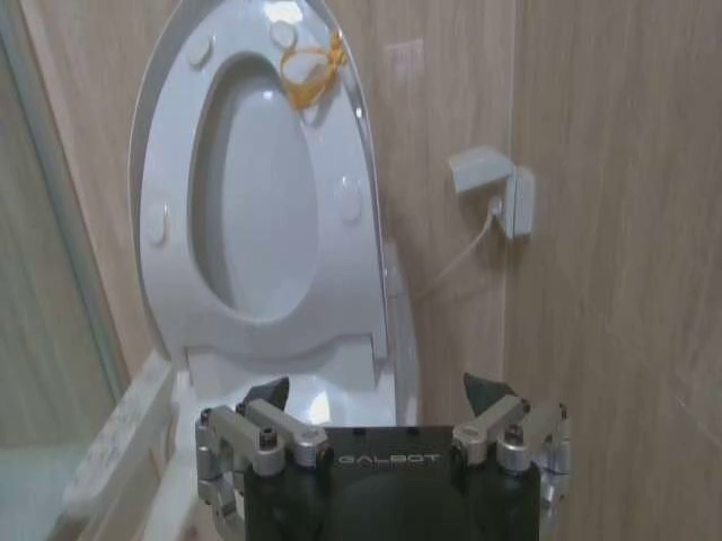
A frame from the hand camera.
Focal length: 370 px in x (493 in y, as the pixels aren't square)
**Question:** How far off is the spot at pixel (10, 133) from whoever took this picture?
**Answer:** 30.5 inches

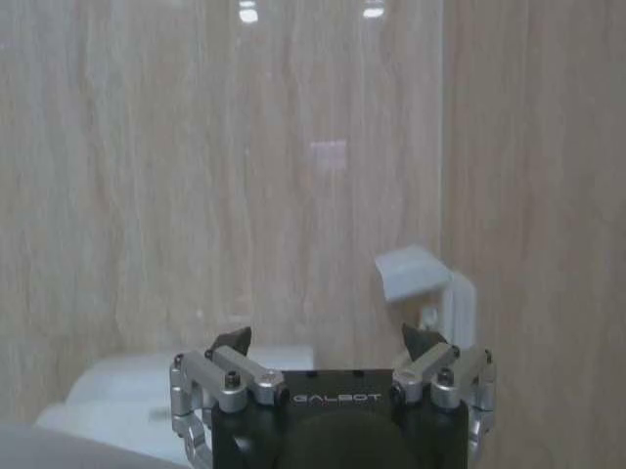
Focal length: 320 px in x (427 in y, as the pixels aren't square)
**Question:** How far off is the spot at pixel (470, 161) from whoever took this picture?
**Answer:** 21.4 inches

